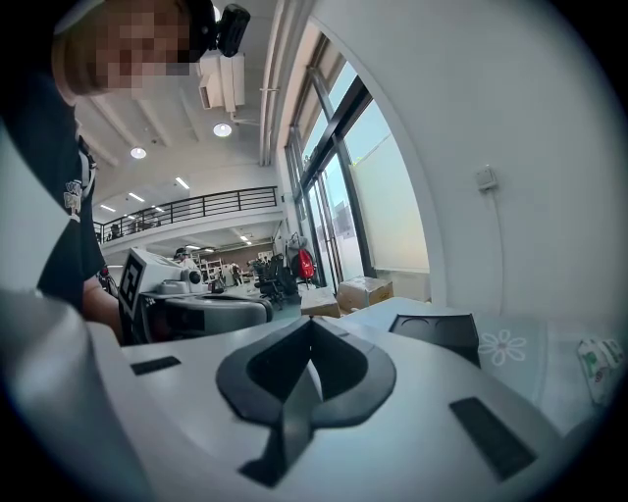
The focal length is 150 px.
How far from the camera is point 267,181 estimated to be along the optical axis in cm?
473.4

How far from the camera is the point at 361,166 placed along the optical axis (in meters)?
1.540

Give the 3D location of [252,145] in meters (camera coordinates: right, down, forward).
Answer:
(-2.153, -3.572, 4.468)

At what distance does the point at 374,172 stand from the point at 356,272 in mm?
1285

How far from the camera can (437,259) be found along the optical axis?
64.4 cm

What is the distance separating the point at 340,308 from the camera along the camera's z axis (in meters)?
1.363

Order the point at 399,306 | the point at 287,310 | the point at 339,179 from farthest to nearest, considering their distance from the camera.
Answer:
the point at 287,310, the point at 339,179, the point at 399,306

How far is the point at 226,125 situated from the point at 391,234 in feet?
16.086

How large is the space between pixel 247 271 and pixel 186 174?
4.191 m

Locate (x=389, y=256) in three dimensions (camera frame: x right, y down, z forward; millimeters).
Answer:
(785, 109, 1434)

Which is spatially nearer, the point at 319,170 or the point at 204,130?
the point at 319,170

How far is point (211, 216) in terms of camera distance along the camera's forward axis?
4.252 m

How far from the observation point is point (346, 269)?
222.3 cm

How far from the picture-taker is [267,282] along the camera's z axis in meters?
3.059

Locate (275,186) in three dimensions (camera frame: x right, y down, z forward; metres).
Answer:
(-1.306, -2.035, 4.812)

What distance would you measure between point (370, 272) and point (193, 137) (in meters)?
6.561

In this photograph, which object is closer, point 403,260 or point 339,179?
point 403,260

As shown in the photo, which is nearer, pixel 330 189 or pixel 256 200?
pixel 330 189

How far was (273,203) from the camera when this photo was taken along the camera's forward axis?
15.918 feet

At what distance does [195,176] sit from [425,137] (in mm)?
5927

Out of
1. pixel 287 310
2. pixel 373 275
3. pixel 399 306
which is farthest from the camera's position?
pixel 287 310

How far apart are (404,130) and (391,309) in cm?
98.7

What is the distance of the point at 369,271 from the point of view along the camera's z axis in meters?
1.677
